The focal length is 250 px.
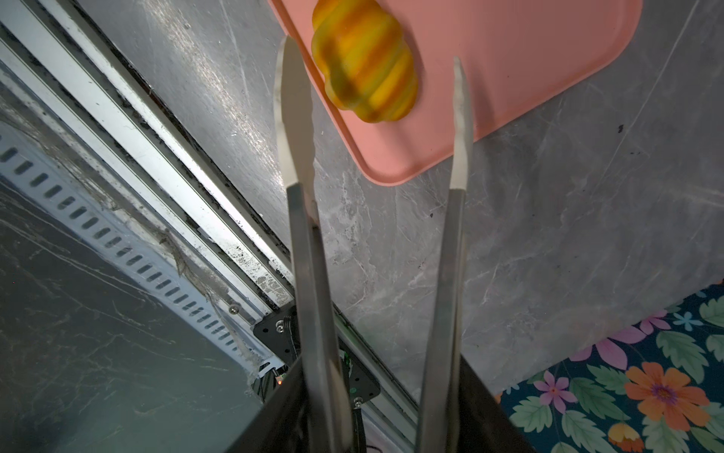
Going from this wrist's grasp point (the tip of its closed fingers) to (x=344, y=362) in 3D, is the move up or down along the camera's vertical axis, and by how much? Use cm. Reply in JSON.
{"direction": "down", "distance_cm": 12.6}

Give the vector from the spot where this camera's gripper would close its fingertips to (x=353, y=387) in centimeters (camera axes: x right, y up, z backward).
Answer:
(-3.5, -17.0, -25.8)

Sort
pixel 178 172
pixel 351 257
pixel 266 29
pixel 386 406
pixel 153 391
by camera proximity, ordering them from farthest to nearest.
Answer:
pixel 386 406 > pixel 153 391 > pixel 351 257 > pixel 178 172 > pixel 266 29

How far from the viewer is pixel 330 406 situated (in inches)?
2.80

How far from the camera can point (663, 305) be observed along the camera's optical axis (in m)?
0.406

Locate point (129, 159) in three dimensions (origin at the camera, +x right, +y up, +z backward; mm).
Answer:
(-217, 48, -220)

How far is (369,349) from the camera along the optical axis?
0.352 meters

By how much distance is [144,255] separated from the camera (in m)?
0.244

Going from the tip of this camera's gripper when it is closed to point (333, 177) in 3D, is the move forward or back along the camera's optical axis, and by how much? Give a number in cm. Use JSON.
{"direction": "forward", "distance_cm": 15.2}

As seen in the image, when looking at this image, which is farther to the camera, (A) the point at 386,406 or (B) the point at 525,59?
(A) the point at 386,406

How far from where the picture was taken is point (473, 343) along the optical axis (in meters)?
0.376

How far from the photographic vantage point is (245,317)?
292mm

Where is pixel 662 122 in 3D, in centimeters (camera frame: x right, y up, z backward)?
(30.6, 9.8, -27.4)

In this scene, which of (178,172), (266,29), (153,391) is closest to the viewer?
(266,29)

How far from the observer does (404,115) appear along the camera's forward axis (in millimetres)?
210

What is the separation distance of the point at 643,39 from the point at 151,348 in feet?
1.925

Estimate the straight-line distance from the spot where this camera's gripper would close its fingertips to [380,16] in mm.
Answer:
190

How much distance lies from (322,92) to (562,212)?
295 mm

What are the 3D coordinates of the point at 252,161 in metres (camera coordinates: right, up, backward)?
(-0.115, 0.048, -0.230)

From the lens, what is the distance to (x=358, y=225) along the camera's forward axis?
10.70 inches

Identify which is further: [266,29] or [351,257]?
[351,257]

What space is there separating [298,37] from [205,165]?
0.435 feet

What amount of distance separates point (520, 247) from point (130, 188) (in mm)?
407

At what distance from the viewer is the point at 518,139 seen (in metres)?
0.258

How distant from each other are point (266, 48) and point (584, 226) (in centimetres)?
38.8

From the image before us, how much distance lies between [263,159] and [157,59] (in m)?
0.097

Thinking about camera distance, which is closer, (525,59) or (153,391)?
(525,59)
